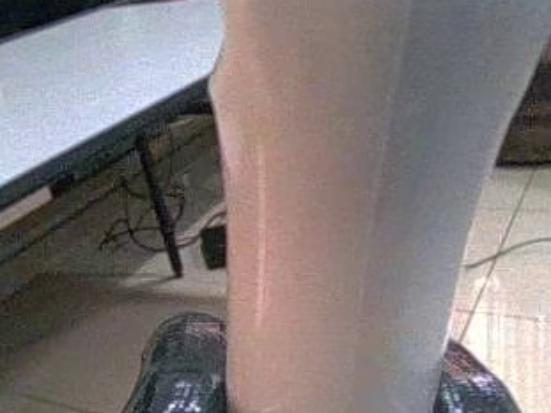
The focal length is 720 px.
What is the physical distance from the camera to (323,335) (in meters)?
0.060

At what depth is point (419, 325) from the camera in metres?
0.062

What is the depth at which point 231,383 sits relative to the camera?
0.227 ft

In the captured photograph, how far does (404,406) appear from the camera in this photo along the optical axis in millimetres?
65

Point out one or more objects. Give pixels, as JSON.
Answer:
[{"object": "broom handle", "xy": [383, 130]}]

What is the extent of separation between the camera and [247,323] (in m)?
0.063
